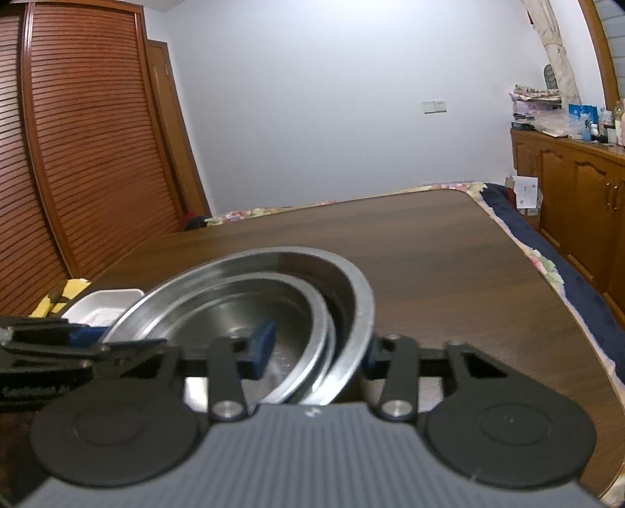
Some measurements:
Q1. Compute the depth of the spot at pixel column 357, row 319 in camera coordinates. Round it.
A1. Approximately 11cm.

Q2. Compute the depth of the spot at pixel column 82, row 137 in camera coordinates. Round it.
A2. Approximately 79cm.

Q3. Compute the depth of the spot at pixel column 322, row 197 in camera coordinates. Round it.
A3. Approximately 227cm.

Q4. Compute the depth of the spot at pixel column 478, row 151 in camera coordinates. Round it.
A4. Approximately 181cm.

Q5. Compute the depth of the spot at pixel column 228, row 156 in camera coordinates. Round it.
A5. Approximately 227cm.

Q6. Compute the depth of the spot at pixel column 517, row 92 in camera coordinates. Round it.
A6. Approximately 142cm.

